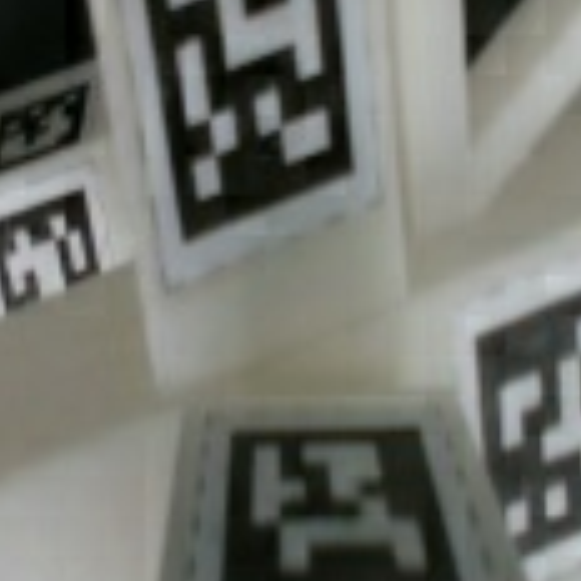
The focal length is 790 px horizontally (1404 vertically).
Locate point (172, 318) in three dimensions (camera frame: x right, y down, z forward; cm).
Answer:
(-1.4, 0.2, 9.3)

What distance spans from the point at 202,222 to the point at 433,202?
0.030 m

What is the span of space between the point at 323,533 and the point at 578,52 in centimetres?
5.2

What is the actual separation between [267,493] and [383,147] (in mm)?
29

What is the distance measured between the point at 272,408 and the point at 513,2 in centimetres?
12.0

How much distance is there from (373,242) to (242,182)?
16mm

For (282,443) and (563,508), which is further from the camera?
(563,508)

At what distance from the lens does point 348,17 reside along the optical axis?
0.087 m

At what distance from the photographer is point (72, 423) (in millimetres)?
97

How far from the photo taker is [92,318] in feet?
0.356

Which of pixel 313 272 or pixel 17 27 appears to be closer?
pixel 313 272

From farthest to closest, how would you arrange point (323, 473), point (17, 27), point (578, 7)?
point (17, 27) > point (578, 7) > point (323, 473)

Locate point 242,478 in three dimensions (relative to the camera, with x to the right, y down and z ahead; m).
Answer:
(-0.005, 0.010, 0.076)

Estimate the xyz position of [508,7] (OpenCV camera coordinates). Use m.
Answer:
(0.051, -0.037, 0.187)

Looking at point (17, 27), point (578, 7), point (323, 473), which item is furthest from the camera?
point (17, 27)

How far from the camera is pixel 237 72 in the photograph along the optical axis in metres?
0.087

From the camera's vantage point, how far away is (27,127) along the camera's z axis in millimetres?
165

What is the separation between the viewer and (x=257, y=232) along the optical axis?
0.092 meters

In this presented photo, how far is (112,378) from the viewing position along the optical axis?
10.0 centimetres

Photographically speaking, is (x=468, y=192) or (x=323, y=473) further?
(x=468, y=192)

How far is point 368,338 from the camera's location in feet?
0.314

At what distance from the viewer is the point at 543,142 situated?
107 millimetres
